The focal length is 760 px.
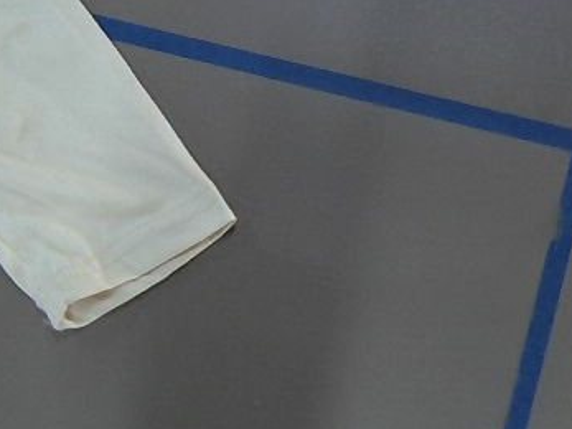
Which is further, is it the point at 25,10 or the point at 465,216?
the point at 25,10

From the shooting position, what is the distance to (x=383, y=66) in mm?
349

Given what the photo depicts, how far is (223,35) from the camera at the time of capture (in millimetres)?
358

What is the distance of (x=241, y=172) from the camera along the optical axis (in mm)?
354

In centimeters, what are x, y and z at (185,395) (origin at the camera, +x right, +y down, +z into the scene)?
(-4.6, 8.3, 35.0)

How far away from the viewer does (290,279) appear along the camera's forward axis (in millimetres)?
348

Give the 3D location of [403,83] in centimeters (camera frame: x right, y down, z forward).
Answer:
(5.3, -6.0, 34.8)

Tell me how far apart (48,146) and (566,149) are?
0.779 ft

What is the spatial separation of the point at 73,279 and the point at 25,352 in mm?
44

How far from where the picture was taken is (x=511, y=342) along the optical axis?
1.102 feet

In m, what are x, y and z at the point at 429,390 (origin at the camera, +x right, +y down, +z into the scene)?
(0.064, 0.079, 0.338)

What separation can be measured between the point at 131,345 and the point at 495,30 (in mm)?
221

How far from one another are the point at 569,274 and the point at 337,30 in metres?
0.152

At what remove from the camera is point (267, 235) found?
1.151ft

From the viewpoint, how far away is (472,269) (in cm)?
34.0

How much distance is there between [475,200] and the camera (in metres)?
0.341

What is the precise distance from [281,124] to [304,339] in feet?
0.325

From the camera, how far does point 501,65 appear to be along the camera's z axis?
344 mm

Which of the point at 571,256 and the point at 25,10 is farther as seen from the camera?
the point at 25,10

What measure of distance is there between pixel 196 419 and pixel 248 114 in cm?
14.2
